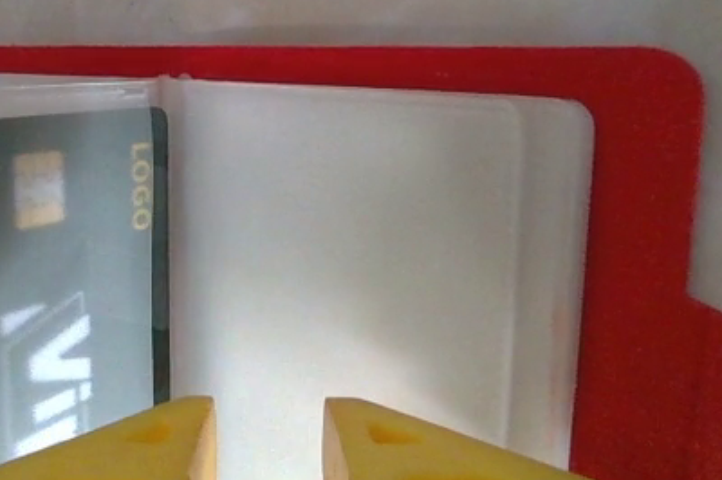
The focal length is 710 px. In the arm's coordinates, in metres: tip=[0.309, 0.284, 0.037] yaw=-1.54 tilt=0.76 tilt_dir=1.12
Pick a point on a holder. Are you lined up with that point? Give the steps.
Holder: pixel (629, 267)
Where the gripper would land if lowered straight down: (341, 391)
Error right in the image ≈ 0.037 m
Error up in the image ≈ 0.024 m
Image right, in the arm's axes = (cos(yaw), sin(yaw)) = (cos(-1.54), sin(-1.54)) = (0.031, -1.000)
Image up, in the arm's axes = (-sin(yaw), cos(yaw)) = (1.000, 0.031)
Move = error right × image right + error up × image up = 0.037 × (0.031, -1.000) + 0.024 × (1.000, 0.031) = (0.025, -0.036) m
Target = tip + move = (0.309, 0.284) + (0.025, -0.036) = (0.334, 0.248) m
Length of the move = √(0.025² + (-0.036)²) = 0.044 m
Lined up (within 0.02 m)? 0.044 ≥ 0.02, so no
